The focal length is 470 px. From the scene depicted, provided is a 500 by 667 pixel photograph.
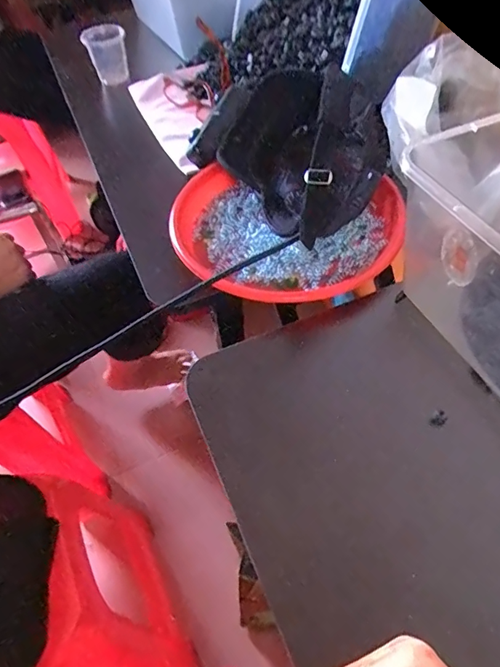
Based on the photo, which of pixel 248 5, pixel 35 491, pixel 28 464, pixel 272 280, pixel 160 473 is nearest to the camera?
pixel 272 280

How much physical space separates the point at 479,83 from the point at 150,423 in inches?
39.14

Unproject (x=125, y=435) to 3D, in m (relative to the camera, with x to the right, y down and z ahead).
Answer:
(-0.318, 0.260, 1.190)

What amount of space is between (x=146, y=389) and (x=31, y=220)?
2.364 feet

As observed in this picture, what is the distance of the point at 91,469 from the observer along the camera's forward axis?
3.872 feet

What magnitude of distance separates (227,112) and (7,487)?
1.831ft

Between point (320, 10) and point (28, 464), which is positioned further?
point (28, 464)

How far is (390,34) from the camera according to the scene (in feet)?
1.844

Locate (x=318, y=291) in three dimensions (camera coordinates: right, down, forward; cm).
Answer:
(6.3, -3.8, 42.6)

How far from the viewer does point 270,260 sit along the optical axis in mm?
463

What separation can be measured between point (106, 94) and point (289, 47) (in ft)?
1.097

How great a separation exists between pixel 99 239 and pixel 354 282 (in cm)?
145.9

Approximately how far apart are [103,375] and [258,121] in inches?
32.76

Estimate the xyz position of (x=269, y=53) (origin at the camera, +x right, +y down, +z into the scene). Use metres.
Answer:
(0.028, -0.408, 0.681)

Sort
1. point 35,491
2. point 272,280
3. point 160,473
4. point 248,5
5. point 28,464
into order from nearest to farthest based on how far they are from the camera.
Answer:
1. point 272,280
2. point 35,491
3. point 248,5
4. point 28,464
5. point 160,473

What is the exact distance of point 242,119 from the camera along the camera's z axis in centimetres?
56.6

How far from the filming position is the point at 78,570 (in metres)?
0.644

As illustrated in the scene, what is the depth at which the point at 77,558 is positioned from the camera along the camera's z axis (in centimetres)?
65.2

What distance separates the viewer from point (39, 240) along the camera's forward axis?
172.2 centimetres

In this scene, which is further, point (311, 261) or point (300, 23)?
point (300, 23)

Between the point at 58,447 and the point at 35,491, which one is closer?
the point at 35,491

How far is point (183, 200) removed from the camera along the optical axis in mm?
526

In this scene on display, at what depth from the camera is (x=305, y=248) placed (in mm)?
470
